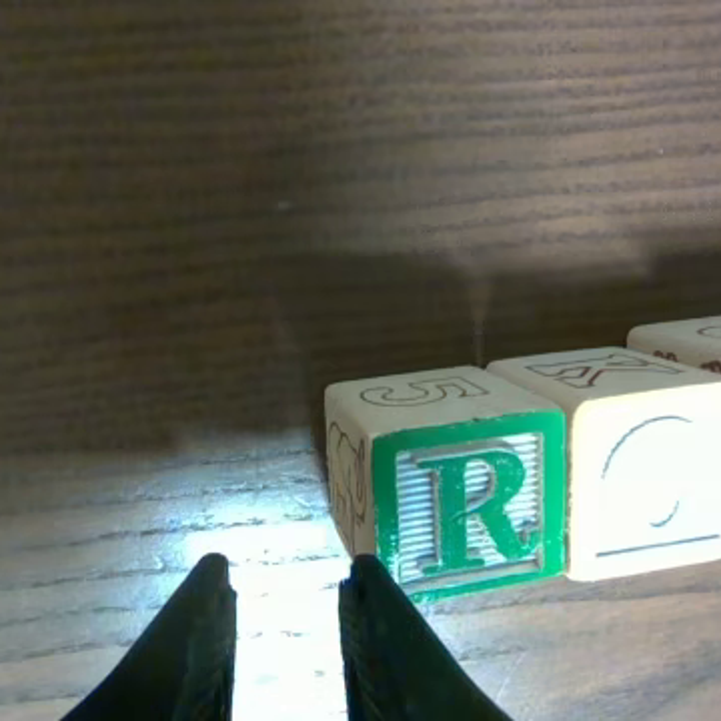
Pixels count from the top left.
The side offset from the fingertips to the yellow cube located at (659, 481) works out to 2.3 in to the right.
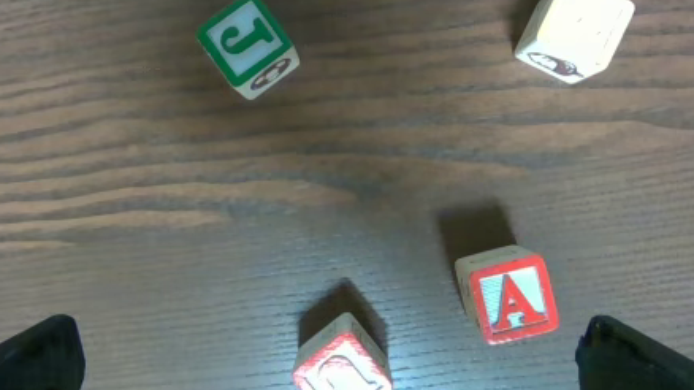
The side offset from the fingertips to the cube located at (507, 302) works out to 2.8 in to the right.
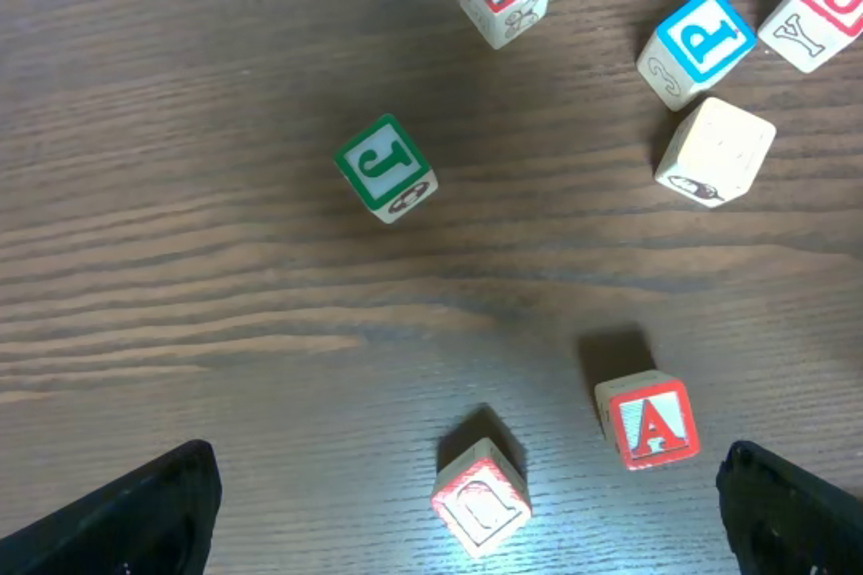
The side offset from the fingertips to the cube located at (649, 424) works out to 2.8 in to the right.
